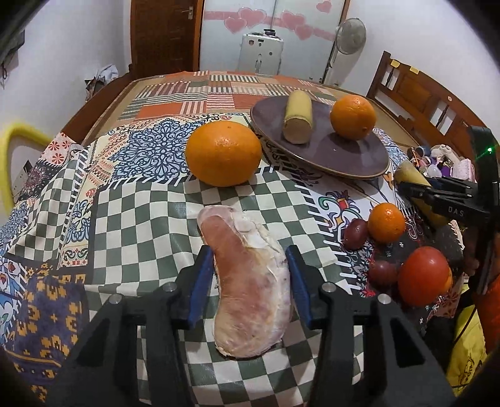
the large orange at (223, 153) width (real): 61 mm
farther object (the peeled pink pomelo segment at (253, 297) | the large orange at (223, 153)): the large orange
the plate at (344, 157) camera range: 208 mm
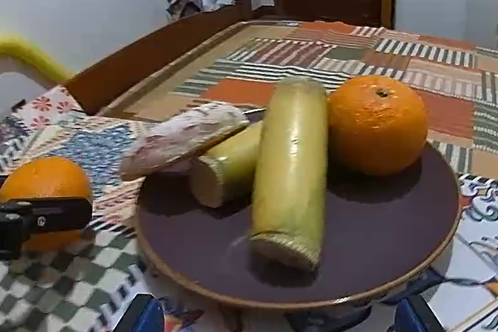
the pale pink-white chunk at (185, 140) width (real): 26 mm
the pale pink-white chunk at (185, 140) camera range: 223 mm
